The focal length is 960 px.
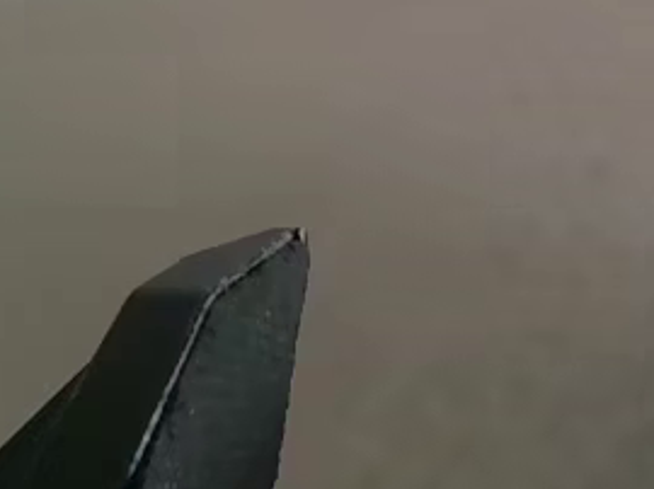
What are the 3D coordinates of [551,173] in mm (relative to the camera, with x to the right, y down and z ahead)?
(65, -21, 271)

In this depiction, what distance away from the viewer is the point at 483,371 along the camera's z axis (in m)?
0.219

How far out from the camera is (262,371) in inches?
3.66

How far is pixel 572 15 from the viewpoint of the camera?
1.094 ft

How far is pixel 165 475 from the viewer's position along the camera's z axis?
0.230ft

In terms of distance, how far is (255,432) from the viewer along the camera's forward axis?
9.0cm

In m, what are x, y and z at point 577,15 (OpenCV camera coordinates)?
(0.090, -0.083, 0.333)

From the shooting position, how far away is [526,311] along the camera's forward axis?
0.232 meters

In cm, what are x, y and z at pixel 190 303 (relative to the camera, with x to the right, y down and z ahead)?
(-1.1, 0.5, 8.0)

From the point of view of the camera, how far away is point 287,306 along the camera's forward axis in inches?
4.00

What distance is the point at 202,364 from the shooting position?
7.7cm

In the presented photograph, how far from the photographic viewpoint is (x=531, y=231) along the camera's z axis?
253 millimetres
